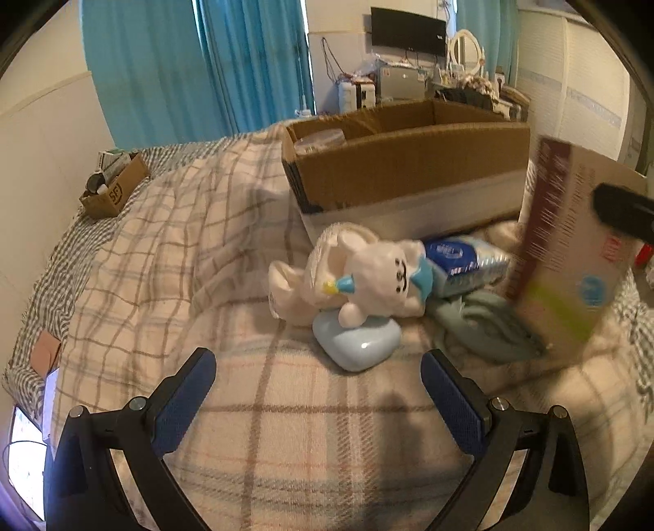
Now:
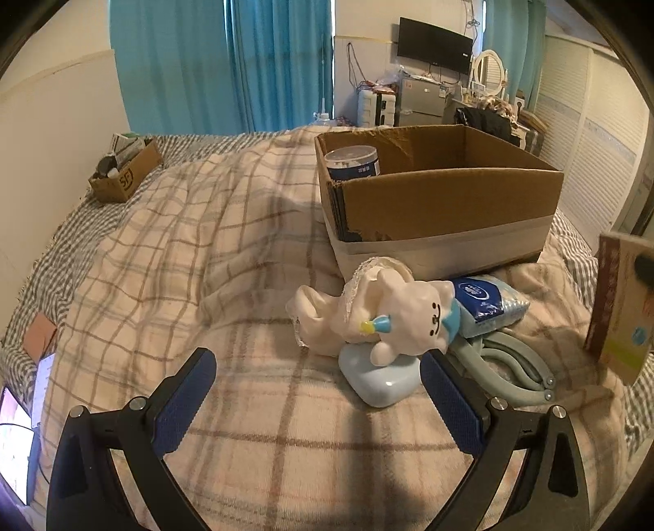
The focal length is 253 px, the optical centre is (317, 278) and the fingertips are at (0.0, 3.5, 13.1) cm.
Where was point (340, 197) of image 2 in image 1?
[296, 172]
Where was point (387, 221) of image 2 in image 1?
[347, 189]
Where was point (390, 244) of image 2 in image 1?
[354, 211]
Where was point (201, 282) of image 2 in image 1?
[192, 279]
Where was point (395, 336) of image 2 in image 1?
[362, 296]
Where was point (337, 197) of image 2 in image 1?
[294, 172]
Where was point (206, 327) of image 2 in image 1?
[195, 317]
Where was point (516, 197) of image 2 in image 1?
[482, 153]
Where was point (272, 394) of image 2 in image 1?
[250, 365]
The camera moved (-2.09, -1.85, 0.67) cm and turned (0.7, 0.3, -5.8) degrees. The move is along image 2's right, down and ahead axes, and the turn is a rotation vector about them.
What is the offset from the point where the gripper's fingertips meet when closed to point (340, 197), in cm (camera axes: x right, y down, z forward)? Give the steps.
Match in image 1: (296, 172)
Lens distortion: small
Without the rotation = (296, 172) rotated by (-0.7, -0.3, 5.8) degrees = (305, 174)
Parallax in x = 305 - 340 = -35 px
Pixels from centre = 305 - 317 = -12 px
Depth = (focal length * move right - pixels from centre * move ahead) / parallax = (253 * (-2.09) - (-12) * 0.67) / (-35) = (-528.77 - (-8.04)) / (-35) = -520.73 / (-35) = 14.9 cm
Right of the camera: about 1.4 cm
Down from the camera: about -5.0 cm
Offset = (right, down, depth) - fingertips = (1.4, -5.0, 14.9) - (0.0, 3.5, 13.1) = (1.4, -8.5, 1.8) cm
Between the fingers? no
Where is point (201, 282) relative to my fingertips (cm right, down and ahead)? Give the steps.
Match in image 1: (192, 279)
Lens distortion: too large to triangulate
Depth by eye: about 32.4 cm
Right of the camera: about -16.1 cm
Down from the camera: about 0.5 cm
Offset = (right, down, depth) - fingertips = (-16.1, 0.5, 32.4) - (0.0, 3.5, 13.1) = (-16.1, -3.0, 19.3) cm
Between the fingers? no
